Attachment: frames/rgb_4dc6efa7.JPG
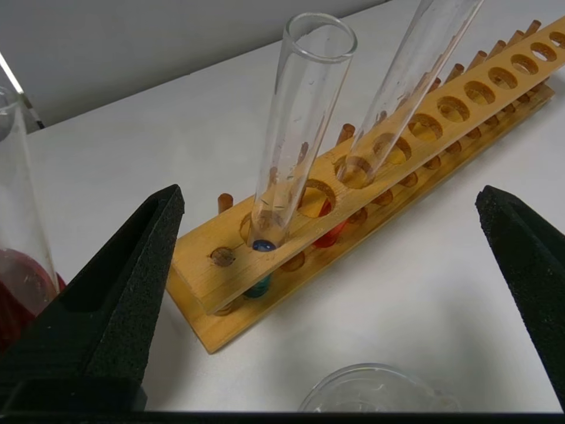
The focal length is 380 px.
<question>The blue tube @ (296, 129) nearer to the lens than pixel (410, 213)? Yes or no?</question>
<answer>yes</answer>
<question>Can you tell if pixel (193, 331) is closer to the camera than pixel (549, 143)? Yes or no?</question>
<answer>yes</answer>
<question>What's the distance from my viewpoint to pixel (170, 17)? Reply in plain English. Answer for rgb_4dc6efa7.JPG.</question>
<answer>12.2 inches.</answer>
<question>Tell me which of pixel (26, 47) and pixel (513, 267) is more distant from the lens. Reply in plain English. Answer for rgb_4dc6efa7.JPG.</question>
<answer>The more distant is pixel (26, 47).</answer>
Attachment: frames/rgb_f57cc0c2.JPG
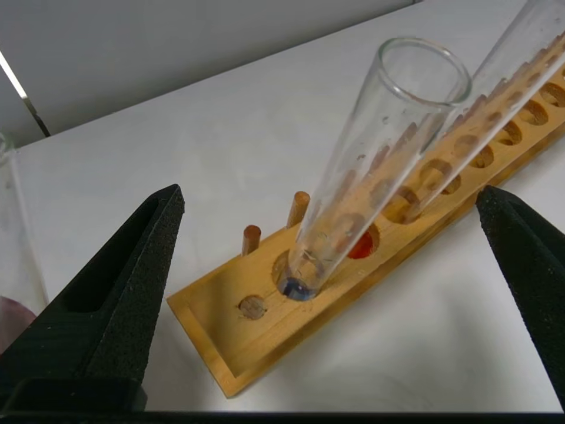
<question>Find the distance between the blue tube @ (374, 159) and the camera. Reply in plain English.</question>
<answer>The depth is 3.4 inches.</answer>
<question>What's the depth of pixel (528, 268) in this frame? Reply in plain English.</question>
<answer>3.6 inches.</answer>
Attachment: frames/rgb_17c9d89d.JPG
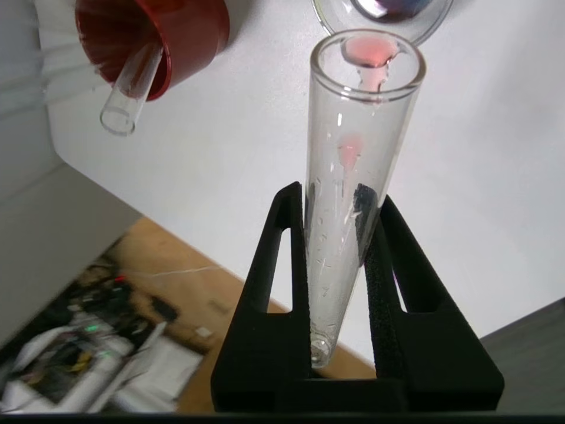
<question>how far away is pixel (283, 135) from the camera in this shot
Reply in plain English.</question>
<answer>Roughly 14.6 inches from the viewpoint.</answer>
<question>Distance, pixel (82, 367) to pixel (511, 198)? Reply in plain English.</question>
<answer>It's about 110.5 inches.</answer>
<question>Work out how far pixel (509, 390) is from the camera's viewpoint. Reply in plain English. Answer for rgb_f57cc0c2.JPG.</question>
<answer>Estimated at 8.7 inches.</answer>
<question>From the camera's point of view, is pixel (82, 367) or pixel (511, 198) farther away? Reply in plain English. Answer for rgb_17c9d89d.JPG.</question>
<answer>Pixel (82, 367), it's more distant.</answer>
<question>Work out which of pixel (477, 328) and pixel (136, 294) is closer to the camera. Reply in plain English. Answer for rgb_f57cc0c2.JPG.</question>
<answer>Should be pixel (136, 294).</answer>
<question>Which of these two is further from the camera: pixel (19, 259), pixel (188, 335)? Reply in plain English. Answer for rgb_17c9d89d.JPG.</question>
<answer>Pixel (188, 335), it's more distant.</answer>
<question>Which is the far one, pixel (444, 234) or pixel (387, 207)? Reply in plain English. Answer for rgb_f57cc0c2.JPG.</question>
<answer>It would be pixel (444, 234).</answer>
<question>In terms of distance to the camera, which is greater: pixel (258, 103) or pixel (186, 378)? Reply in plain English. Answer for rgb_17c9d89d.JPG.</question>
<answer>Pixel (186, 378) is more distant.</answer>
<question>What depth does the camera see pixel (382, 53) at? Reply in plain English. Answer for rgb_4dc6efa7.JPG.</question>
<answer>Estimated at 15.7 inches.</answer>
